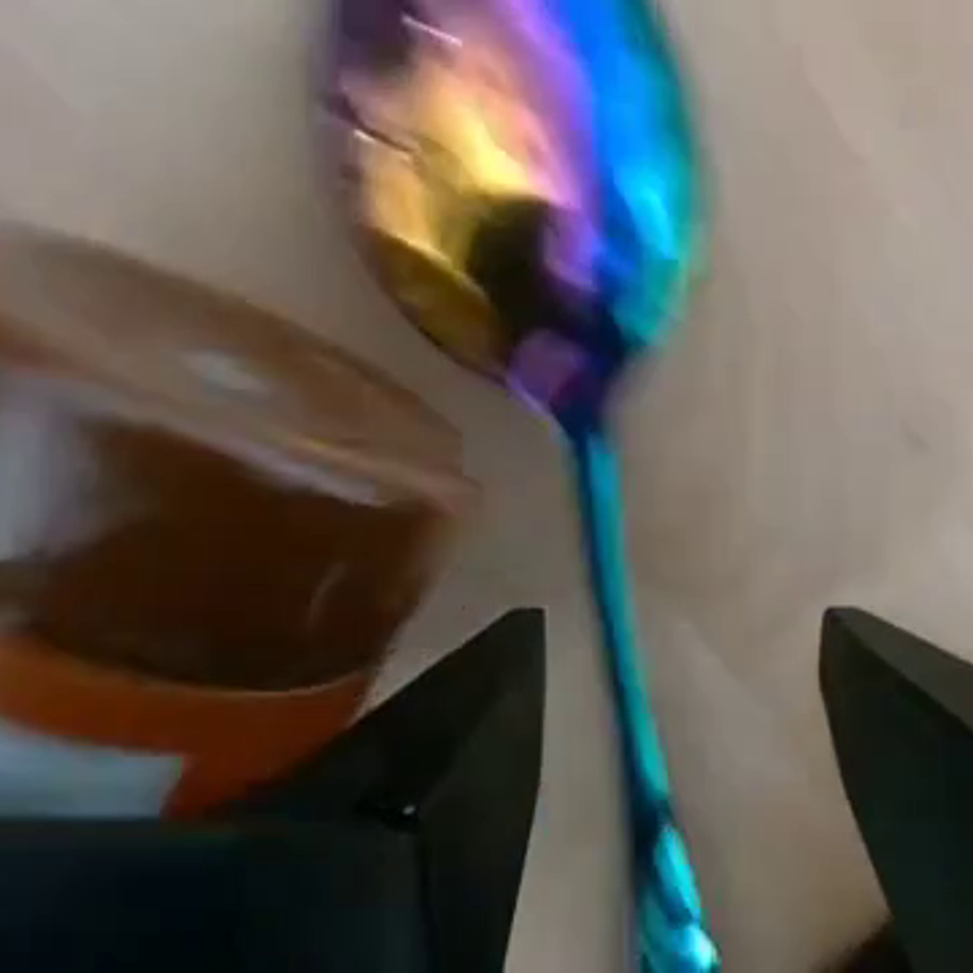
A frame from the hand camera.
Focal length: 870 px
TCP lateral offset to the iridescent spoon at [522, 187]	left: 1.8 cm
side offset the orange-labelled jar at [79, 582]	left: 4.9 cm
